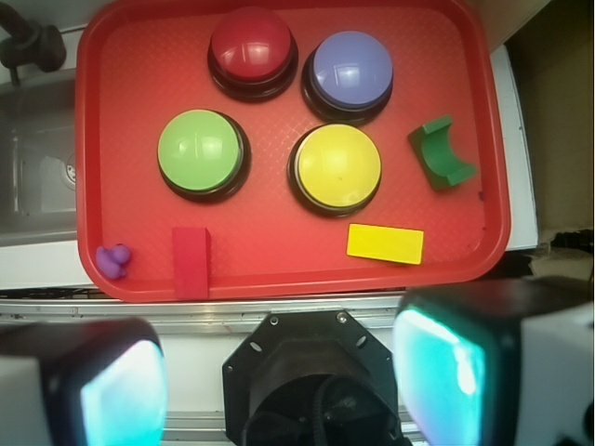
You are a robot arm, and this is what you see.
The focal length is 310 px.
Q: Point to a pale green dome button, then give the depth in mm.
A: x=200, y=153, 265 millimeters
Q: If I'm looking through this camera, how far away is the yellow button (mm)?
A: around 264 millimeters
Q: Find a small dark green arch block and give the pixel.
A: x=442, y=153
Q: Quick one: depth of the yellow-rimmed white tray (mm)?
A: yellow-rimmed white tray not visible
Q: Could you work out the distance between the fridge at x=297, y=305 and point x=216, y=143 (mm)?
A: no fridge in view
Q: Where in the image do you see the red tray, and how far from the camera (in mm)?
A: x=280, y=269, 292 millimeters
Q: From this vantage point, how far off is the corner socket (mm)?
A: no corner socket visible
